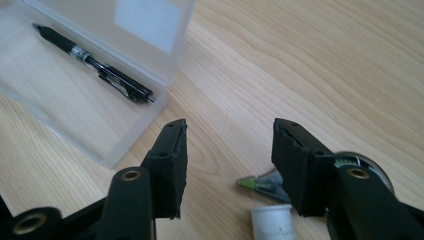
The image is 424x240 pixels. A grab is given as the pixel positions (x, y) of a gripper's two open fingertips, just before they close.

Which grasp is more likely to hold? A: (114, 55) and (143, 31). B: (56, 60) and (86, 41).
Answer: B

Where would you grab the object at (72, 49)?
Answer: [[70, 72], [99, 48]]

